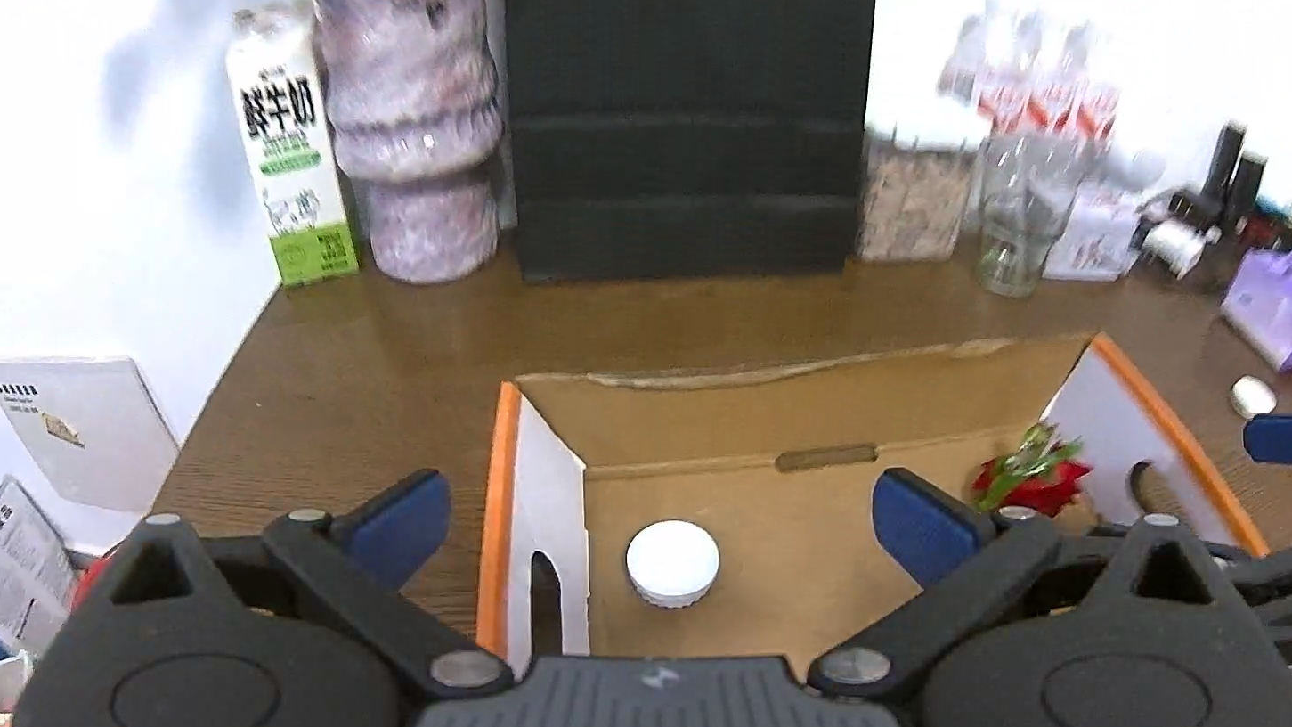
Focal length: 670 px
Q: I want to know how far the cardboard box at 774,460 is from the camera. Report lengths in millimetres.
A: About 350 mm from the camera.
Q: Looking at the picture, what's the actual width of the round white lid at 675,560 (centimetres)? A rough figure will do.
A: Around 4 cm, I'd say.
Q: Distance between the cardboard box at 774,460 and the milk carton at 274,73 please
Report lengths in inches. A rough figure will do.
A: It's about 17 in.
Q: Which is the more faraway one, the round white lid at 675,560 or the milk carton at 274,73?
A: The milk carton is further away.
